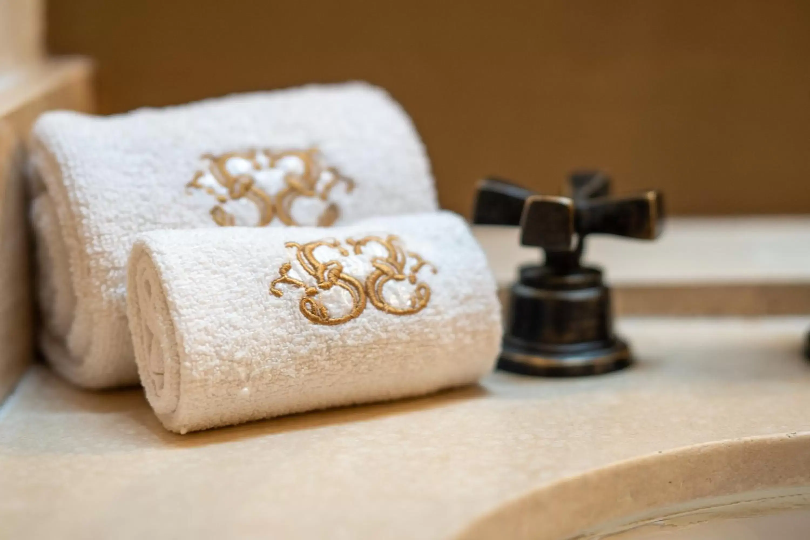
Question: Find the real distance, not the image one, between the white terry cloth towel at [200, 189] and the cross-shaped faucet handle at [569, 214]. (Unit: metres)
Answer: 0.136 m.

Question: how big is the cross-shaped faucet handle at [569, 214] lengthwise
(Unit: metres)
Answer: 0.071 m.

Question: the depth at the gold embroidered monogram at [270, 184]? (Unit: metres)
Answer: 0.501 m.

